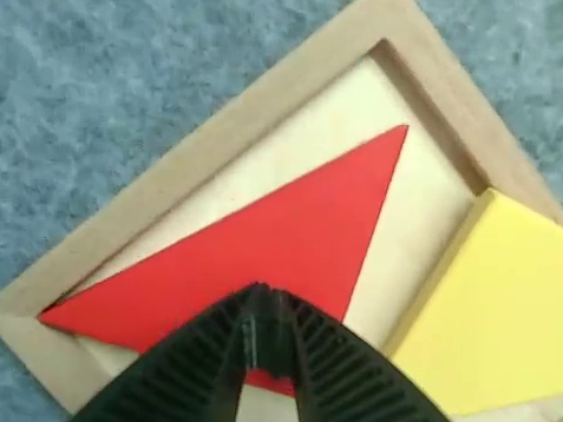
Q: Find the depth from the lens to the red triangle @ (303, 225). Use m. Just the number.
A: 0.125
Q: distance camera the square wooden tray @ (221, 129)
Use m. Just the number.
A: 0.118
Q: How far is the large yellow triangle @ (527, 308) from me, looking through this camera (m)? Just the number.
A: 0.120
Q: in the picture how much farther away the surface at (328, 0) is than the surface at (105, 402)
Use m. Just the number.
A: 0.034
